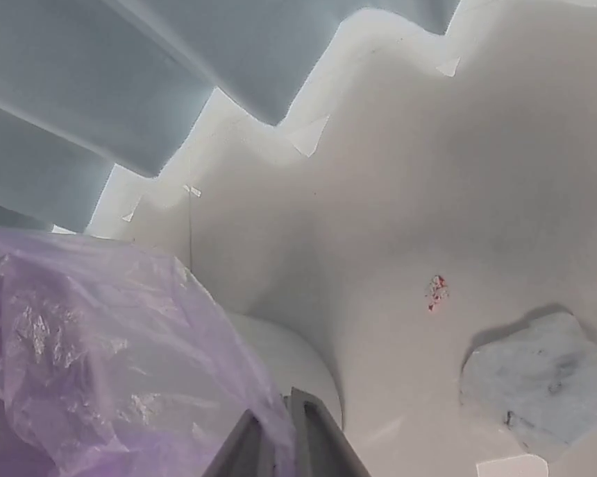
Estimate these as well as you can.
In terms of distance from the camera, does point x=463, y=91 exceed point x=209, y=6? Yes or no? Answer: yes
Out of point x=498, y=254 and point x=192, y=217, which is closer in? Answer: point x=498, y=254
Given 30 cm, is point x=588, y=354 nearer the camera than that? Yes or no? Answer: yes
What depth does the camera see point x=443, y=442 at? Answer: 25.9 cm
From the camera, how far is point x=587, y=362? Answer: 18.5 cm
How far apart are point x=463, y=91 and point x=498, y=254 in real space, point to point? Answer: 17.0 cm
